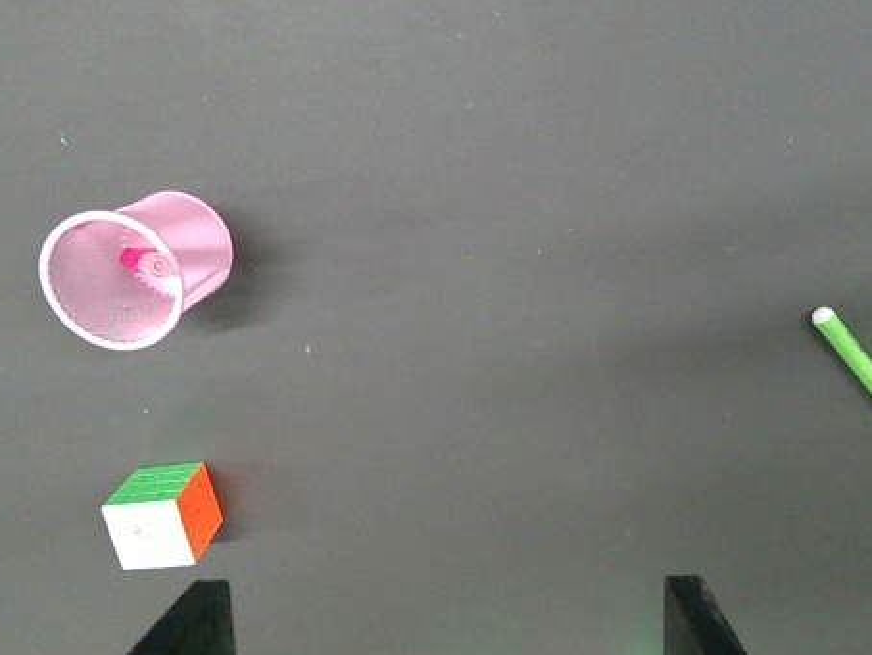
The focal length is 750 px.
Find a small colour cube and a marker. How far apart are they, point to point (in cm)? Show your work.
Small colour cube: pixel (166, 517), depth: about 56.9 cm
Marker: pixel (826, 321), depth: about 53.9 cm
Gap in the image plane: about 51.6 cm
Depth gap = 56.9 - 53.9 = 3.0 cm
Total distance = sqrt(gap in the image plane^2 + depth gap^2) = sqrt(51.6^2 + 3.0^2) = 51.7 cm
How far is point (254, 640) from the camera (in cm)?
68.3
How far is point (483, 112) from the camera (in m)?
0.51
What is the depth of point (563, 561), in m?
0.64
